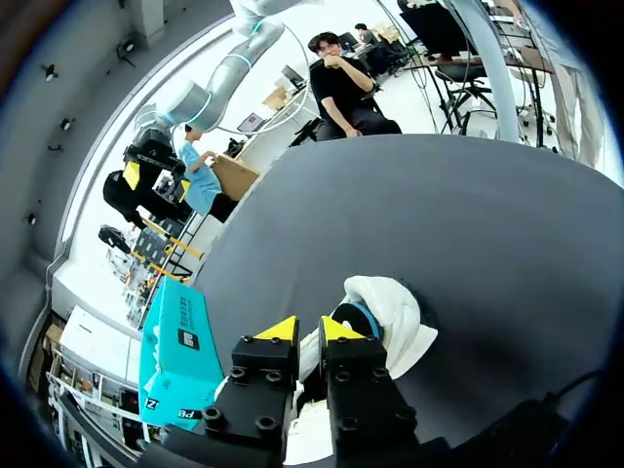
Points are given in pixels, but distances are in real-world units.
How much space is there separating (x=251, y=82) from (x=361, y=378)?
11.691 feet

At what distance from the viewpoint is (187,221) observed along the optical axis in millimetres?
2234

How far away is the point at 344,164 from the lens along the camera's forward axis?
484 mm

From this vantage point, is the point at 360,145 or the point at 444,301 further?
the point at 360,145

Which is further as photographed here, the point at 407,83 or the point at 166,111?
the point at 407,83

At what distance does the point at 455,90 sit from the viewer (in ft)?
4.12

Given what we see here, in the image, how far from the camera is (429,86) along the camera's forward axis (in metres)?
1.71

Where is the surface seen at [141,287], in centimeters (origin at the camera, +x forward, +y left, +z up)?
(226.7, 252.9, -72.8)

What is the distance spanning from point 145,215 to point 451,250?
9.722 ft

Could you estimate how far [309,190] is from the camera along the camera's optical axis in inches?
20.59

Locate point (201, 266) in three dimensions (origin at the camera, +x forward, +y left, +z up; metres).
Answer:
(0.803, 0.473, -0.122)

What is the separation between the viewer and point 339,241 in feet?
1.17

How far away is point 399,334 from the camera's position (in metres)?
0.14

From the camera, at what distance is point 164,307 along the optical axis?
41.8 centimetres

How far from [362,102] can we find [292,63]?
266.6 centimetres

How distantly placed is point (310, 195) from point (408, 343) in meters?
0.42

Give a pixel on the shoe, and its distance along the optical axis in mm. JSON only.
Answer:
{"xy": [390, 312], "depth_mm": 139}

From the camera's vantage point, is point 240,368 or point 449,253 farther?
point 449,253
